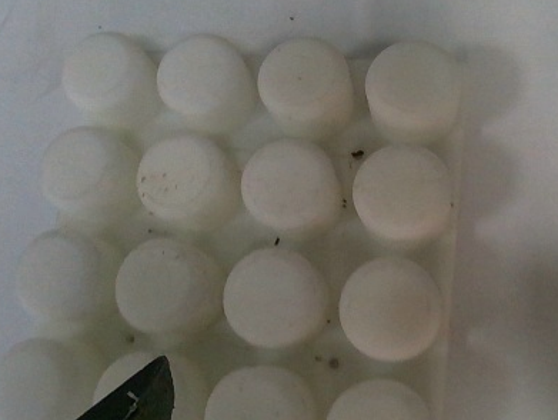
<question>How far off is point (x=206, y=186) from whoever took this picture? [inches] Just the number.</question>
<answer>6</answer>
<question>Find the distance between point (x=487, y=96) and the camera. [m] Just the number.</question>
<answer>0.17</answer>
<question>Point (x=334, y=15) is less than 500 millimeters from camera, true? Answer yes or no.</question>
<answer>yes</answer>
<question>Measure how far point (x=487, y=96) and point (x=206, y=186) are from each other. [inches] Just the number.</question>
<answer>4</answer>
